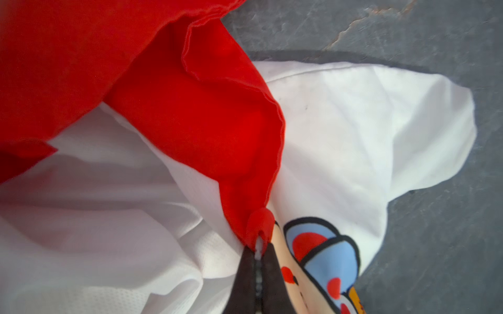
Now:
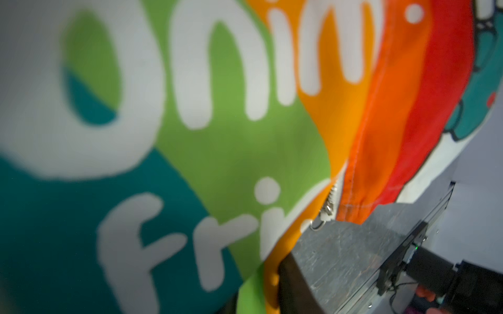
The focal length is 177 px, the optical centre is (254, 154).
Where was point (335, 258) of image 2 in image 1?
out of view
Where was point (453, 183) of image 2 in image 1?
out of view
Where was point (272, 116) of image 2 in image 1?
out of view
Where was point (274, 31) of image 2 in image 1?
out of view
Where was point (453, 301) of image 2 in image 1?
out of view
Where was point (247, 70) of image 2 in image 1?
out of view
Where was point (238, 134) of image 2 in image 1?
out of view
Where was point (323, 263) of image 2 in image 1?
out of view
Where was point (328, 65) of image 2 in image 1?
out of view
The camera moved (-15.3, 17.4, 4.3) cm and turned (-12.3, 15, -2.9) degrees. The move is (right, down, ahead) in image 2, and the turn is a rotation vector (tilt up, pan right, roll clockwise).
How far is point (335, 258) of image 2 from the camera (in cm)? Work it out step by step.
Same point in image 1: out of view, so can't triangulate
Estimated depth ≈ 18.9 cm
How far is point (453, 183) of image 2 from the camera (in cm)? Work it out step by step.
Same point in image 1: out of view, so can't triangulate
Estimated depth ≈ 49.1 cm
